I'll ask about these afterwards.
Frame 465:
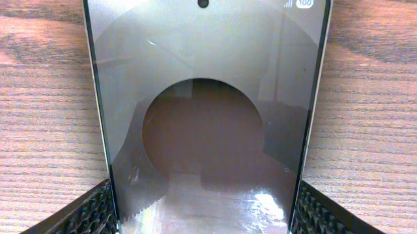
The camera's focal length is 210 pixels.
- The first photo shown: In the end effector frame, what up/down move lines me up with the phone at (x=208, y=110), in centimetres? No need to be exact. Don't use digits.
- up by four centimetres
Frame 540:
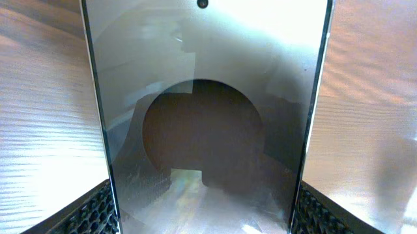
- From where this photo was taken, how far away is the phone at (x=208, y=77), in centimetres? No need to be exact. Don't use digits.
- seven centimetres
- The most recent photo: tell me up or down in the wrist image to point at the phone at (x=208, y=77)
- up
